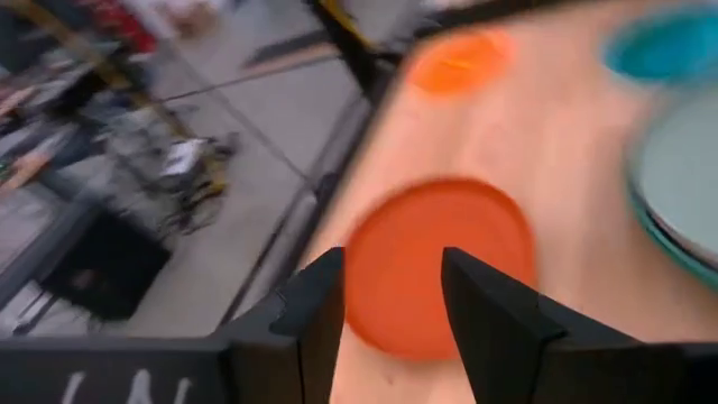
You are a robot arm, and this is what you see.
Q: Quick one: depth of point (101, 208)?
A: 2.13m.
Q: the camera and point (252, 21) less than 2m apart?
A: No.
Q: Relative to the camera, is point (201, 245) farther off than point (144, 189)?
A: No.
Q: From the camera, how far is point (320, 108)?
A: 2.93m.
